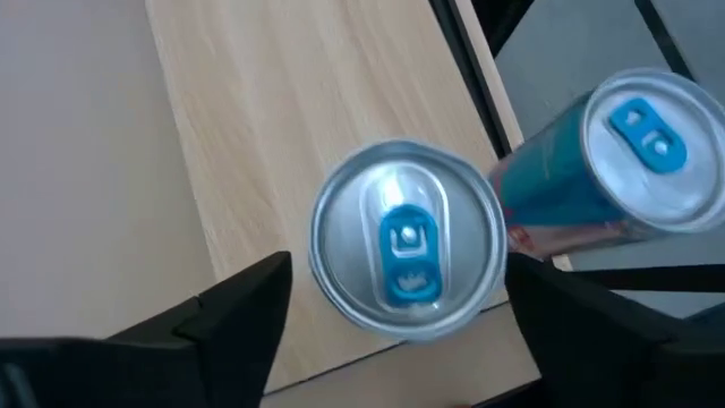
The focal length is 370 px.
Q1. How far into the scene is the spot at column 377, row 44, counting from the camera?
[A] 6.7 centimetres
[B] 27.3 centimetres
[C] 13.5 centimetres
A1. B

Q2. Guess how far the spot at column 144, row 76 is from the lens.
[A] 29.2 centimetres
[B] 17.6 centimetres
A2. A

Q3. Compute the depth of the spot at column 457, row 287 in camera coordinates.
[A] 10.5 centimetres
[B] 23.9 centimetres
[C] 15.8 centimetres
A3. A

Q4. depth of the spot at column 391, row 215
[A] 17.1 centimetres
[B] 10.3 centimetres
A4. B

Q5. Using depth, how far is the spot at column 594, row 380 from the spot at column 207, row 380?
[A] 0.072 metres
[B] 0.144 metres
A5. A

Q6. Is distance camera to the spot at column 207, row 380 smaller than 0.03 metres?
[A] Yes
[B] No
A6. B

